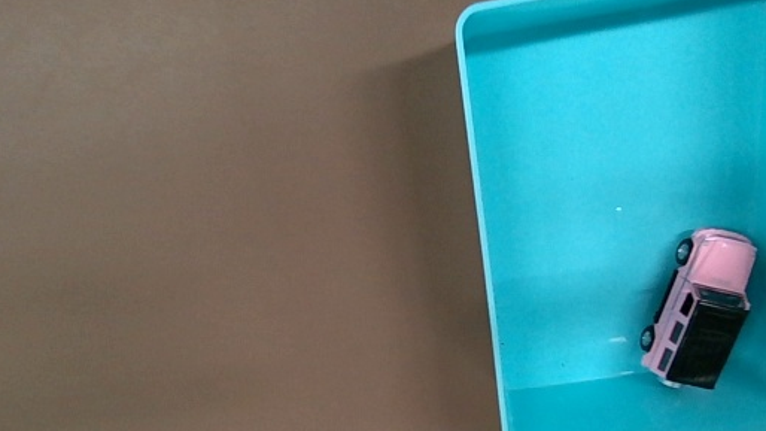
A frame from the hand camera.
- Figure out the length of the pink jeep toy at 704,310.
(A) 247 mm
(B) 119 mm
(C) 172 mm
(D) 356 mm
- B
